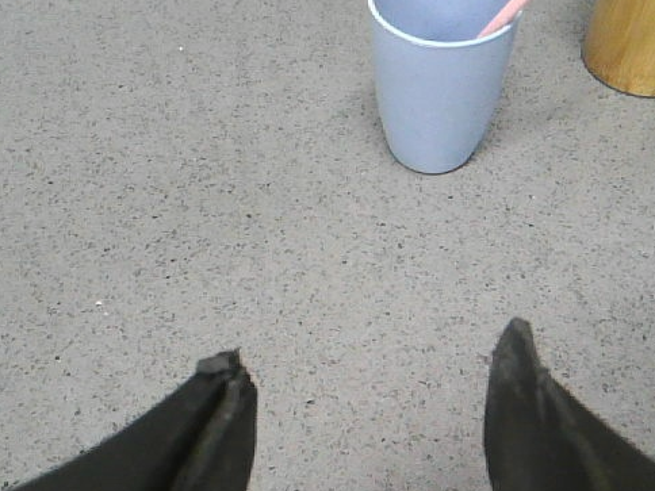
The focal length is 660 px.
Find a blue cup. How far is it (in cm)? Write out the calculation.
Pixel: (439, 75)
Opposite edges: (375, 64), (505, 64)
Apparent size = 505 − 375 = 130 px
Physical size ≈ 6.7 cm
Distance from the camera = focal length × physical size ÷ apparent size = 660 × 6.7 ÷ 130 = 34.0 cm
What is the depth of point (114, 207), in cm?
38.9
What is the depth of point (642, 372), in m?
0.33
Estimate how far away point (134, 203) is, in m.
0.39
